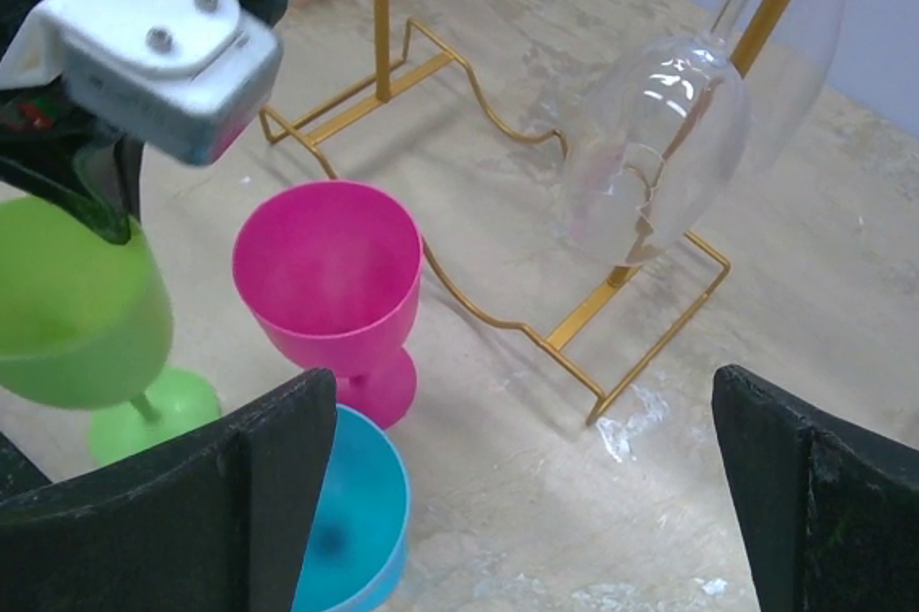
How close are the fingertips to the green goblet at (84,301), distance-wise? Tell me briefly. Answer: About 26.0 cm from the green goblet at (84,301).
